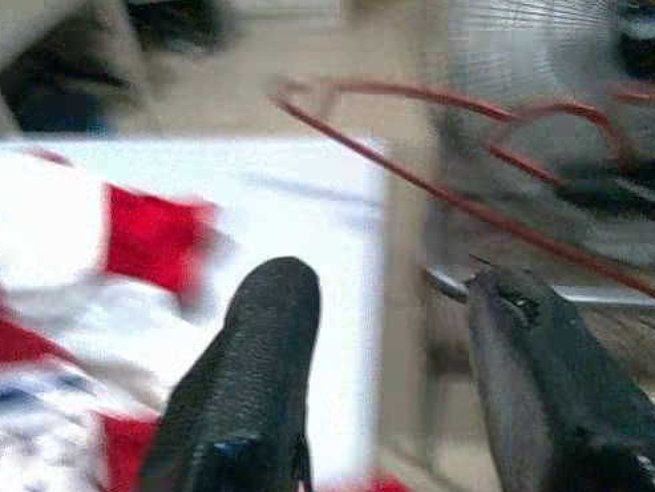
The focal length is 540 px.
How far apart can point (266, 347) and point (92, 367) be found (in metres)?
0.236

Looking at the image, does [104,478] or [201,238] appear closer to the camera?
[104,478]

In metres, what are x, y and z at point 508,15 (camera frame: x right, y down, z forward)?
(0.184, -0.234, 0.543)

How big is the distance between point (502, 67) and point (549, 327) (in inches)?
21.83

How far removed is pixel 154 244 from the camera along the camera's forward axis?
34.8 cm

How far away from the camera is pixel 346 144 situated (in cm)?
47.4

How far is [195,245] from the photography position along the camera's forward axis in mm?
371

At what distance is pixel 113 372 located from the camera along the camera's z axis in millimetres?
275

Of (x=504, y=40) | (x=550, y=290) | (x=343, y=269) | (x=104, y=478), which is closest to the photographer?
(x=550, y=290)

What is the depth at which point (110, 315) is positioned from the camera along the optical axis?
0.978 feet

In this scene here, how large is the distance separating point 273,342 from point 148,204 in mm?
337

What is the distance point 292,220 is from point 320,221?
0.071ft

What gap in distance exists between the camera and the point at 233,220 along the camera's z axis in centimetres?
41.9

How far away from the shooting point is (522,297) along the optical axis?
0.082m

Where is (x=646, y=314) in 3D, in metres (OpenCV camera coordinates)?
(0.413, 0.090, 0.685)

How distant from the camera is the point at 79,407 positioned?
0.232 metres

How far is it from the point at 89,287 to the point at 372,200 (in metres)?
0.217

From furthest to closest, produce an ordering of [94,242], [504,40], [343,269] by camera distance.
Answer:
[504,40] → [343,269] → [94,242]

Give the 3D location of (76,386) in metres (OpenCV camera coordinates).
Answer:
(-0.110, 0.062, 0.238)

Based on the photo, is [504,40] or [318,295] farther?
[504,40]

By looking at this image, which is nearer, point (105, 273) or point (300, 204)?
point (105, 273)

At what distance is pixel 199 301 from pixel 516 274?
0.975 ft

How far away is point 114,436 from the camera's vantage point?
0.232m
